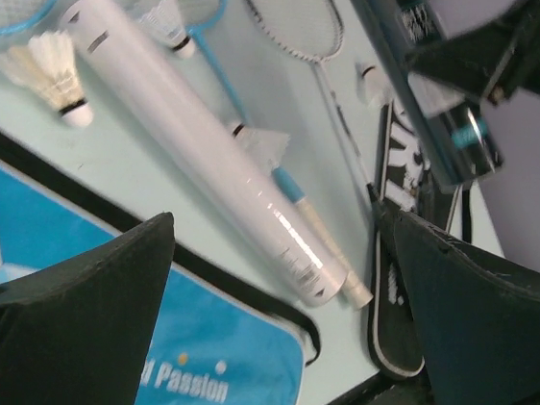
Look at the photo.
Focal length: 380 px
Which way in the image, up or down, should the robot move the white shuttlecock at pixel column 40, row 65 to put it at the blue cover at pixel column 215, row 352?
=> Down
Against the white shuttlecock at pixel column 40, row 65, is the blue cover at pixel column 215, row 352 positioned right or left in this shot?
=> Right
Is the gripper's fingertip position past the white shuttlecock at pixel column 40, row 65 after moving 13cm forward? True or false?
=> False
